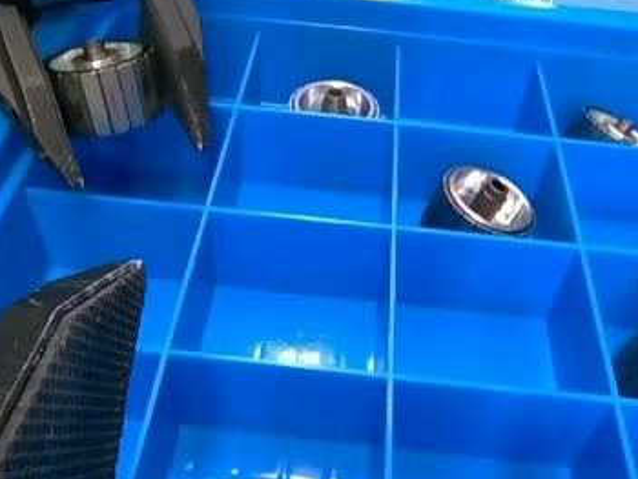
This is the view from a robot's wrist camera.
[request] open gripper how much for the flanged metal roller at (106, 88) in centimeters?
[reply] approx. 3.0 centimetres
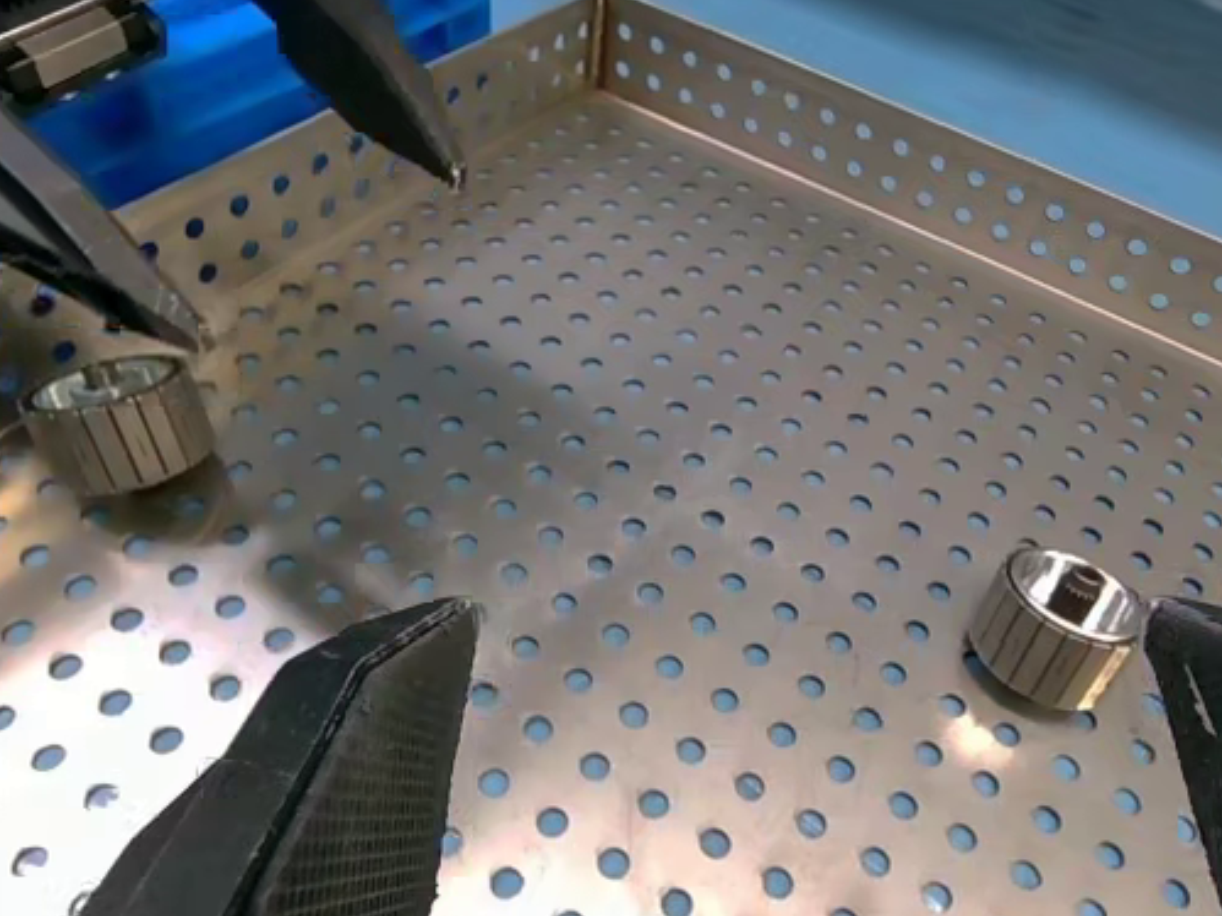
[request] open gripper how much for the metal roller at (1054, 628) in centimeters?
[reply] approx. 3.3 centimetres
